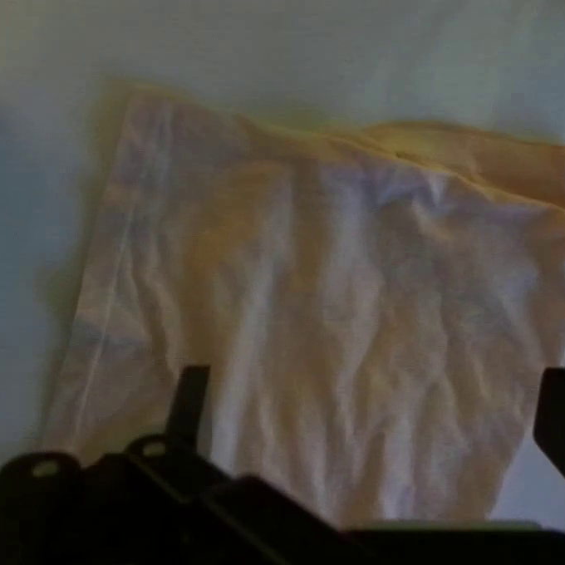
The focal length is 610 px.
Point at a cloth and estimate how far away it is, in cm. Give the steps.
Location: (363, 264)
Endpoints: (91, 247), (559, 361)
Apparent size = √((559 − 91)² + (361 − 247)²) = 482 px
True size ≈ 28.9 cm
Distance from the camera = focal length × true size / apparent size = 610 × 28.9 / 482 = 36.6 cm
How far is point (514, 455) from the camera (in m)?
0.37
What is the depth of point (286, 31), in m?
0.35
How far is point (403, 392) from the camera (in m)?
0.37
